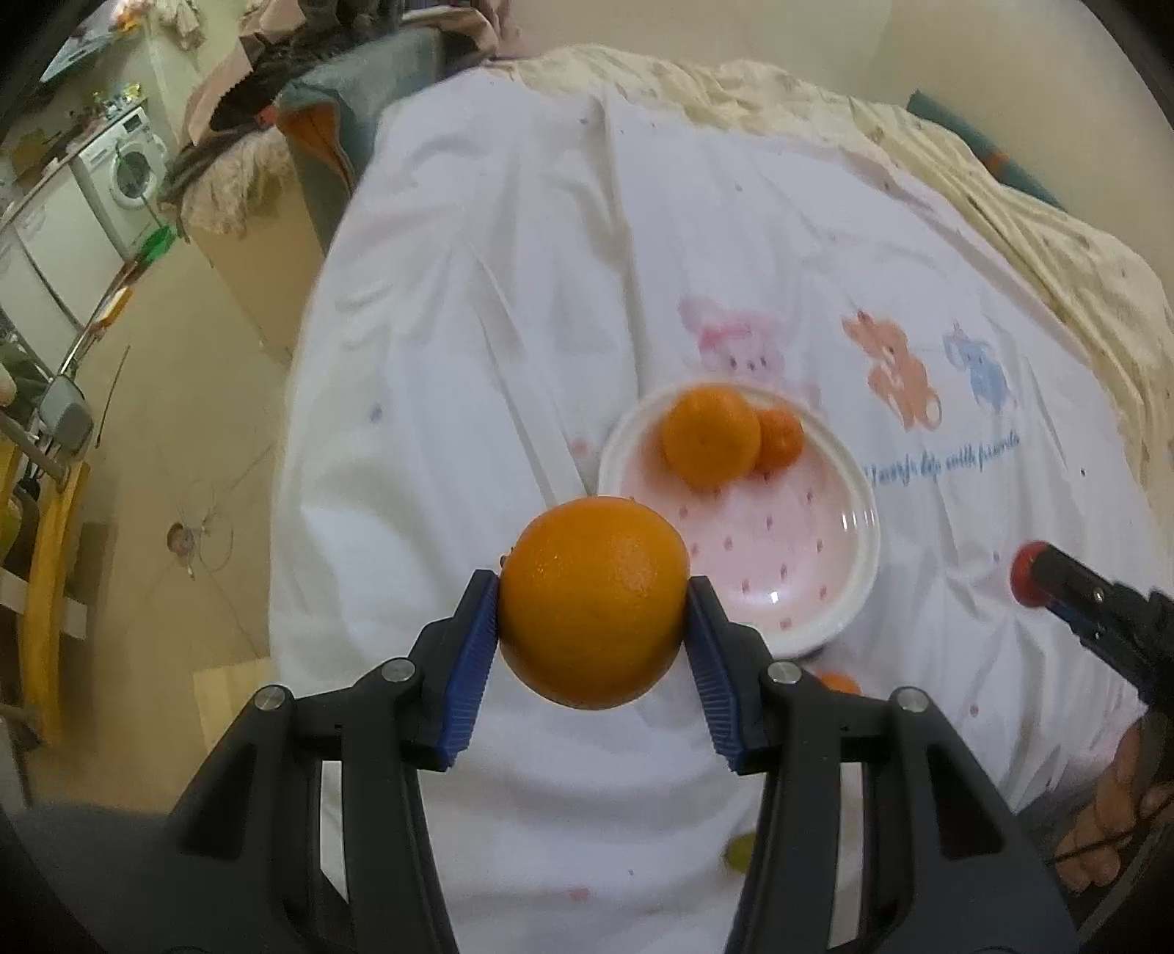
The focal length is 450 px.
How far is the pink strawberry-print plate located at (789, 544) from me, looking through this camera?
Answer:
11.3 in
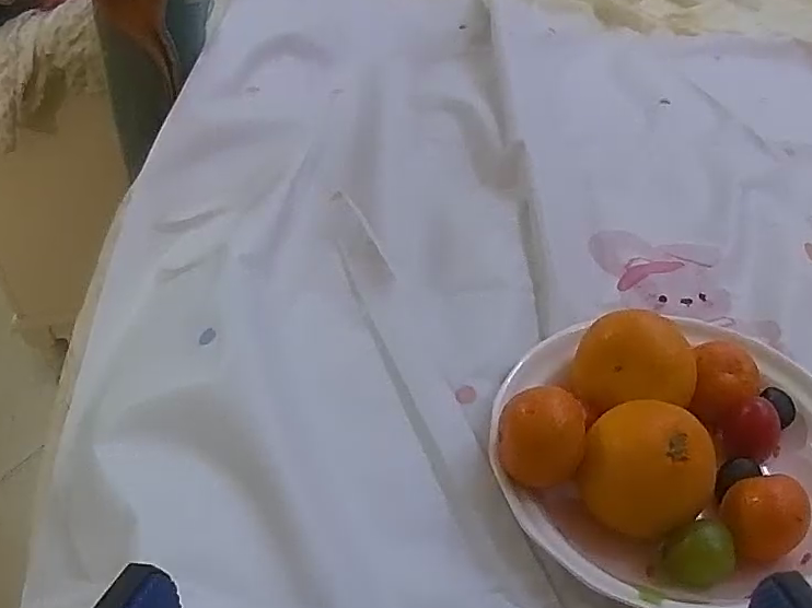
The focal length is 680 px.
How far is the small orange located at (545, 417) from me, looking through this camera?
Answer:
11.1 in
